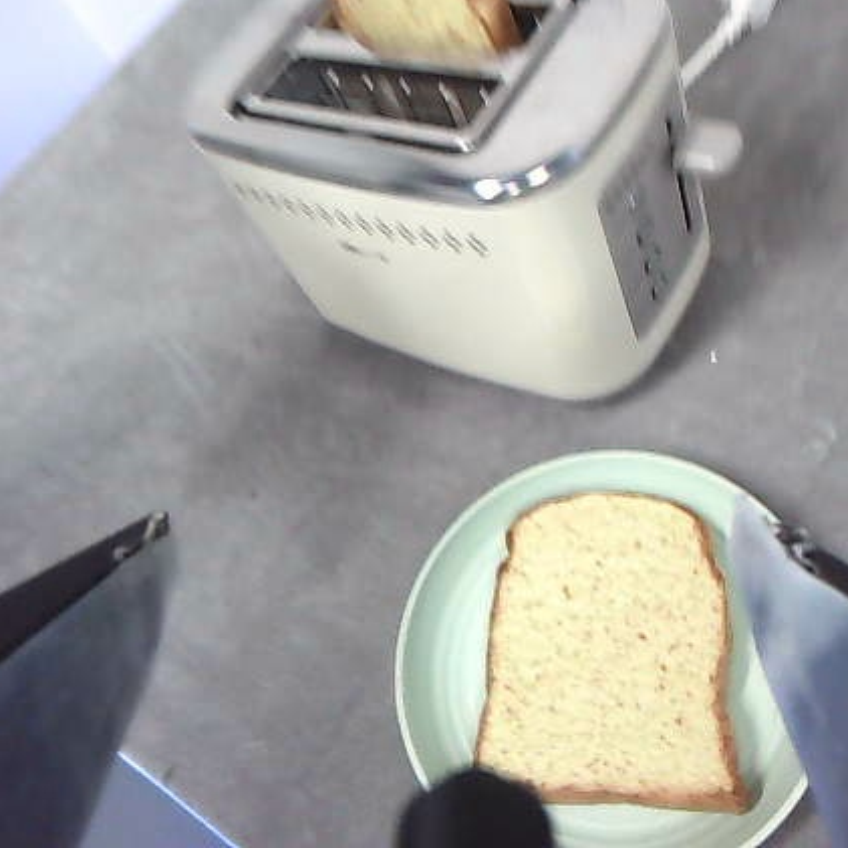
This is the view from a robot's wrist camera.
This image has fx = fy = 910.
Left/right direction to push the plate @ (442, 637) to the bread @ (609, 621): right.
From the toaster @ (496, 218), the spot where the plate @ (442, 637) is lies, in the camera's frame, 25 mm to the left, 201 mm down and 58 mm forward.
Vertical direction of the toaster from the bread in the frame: up
